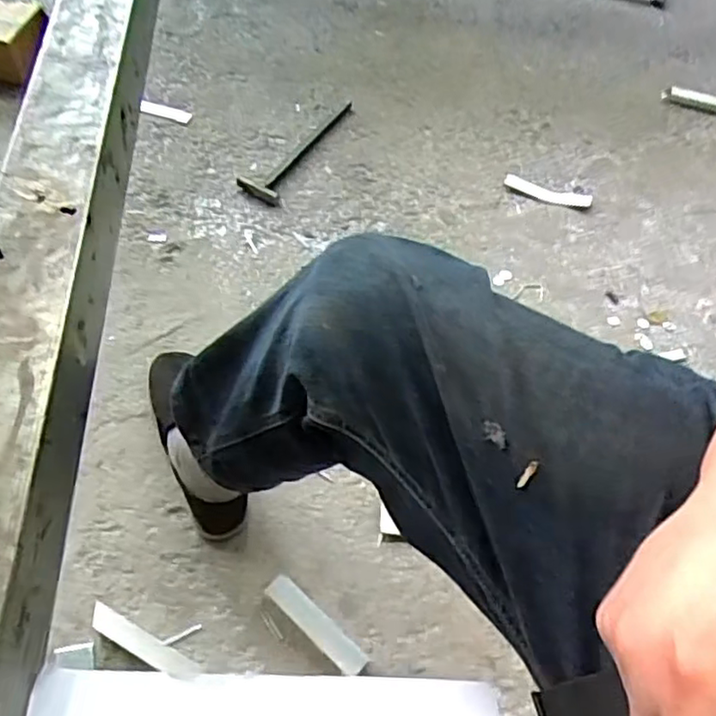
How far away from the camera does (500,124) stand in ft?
4.546

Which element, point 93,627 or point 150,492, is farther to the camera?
point 150,492

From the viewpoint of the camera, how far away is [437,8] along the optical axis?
5.331ft

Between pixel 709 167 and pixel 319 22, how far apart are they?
2.851 feet

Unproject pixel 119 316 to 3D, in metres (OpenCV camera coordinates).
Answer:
(-0.359, -0.062, 0.992)

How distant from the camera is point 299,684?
42.4 cm

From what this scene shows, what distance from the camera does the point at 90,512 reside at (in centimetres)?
83.4

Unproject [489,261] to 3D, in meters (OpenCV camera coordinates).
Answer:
(0.222, -0.163, 1.114)

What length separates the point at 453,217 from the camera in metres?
1.197

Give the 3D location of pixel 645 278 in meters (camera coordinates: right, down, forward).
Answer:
(0.487, -0.134, 1.120)

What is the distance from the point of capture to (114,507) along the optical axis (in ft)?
2.753

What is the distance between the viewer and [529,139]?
136.9 cm

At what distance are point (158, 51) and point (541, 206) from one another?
0.825 meters

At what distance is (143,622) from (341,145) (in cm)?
89.7

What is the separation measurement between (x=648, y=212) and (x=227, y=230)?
0.781m

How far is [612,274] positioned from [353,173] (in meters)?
0.500

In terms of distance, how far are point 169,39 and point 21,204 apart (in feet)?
3.244

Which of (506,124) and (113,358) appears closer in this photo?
(113,358)

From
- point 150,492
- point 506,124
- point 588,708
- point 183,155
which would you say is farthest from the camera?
point 506,124

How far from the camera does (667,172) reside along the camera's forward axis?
132.5 cm

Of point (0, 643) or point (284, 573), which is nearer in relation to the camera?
point (0, 643)

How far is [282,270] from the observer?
106.7 centimetres

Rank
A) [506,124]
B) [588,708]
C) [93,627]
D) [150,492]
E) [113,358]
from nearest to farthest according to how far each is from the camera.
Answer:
1. [588,708]
2. [93,627]
3. [150,492]
4. [113,358]
5. [506,124]
